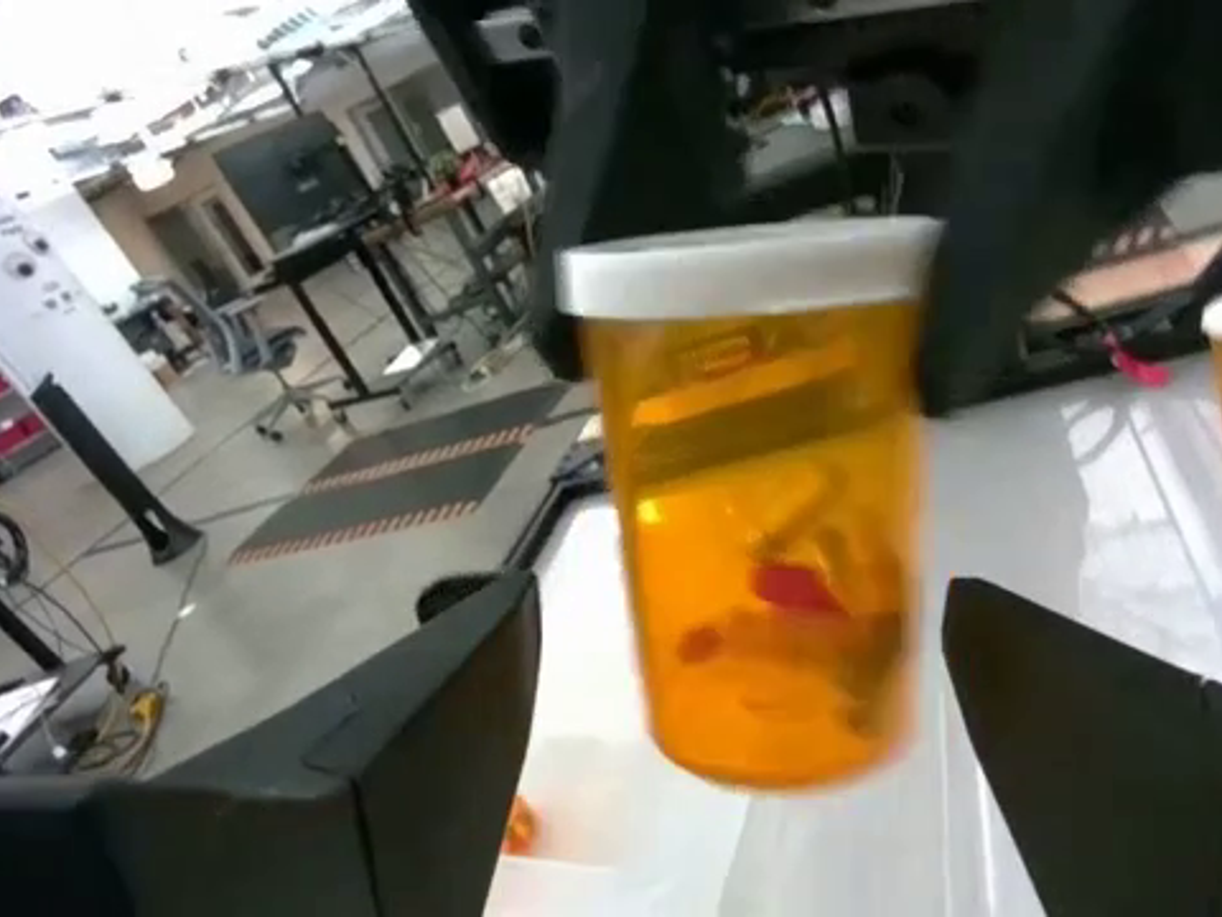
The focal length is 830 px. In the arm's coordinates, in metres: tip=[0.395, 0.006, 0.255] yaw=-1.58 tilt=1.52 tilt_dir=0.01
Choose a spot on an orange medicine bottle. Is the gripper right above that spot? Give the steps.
Orange medicine bottle: at (767, 561)
Where the gripper would land: (748, 610)
Gap right in the image ≈ 0.006 m
Gap up in the image ≈ -0.007 m (measured in the arm's xy plane; from this camera angle, the point appears above the landing spot)
Image right, in the arm's axes = (cos(yaw), sin(yaw)) = (cos(-1.58), sin(-1.58)) = (-0.009, -1.000)
Image up, in the arm's axes = (-sin(yaw), cos(yaw)) = (1.000, -0.009)
Move = gap right * image right + gap up * image up = 0.006 * (-0.009, -1.000) + (-0.007) * (1.000, -0.009) = (-0.007, -0.006) m
New position = tip + move = (0.395, 0.006) + (-0.007, -0.006) = (0.388, 0.000) m
Length of the move = sqrt((-0.007)^2 + (-0.006)^2) = 0.009 m
Lined up (within 0.02 m)? 0.009 < 0.02, so yes
